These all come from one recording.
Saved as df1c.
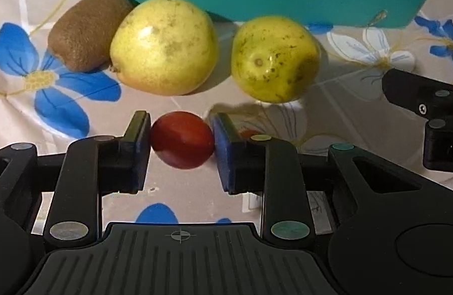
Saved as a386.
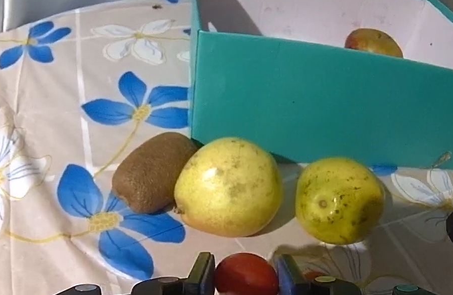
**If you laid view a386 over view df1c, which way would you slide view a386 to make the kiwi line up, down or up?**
up

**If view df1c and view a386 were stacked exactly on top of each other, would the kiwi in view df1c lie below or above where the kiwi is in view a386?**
above

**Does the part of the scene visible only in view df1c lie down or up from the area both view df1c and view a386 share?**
down

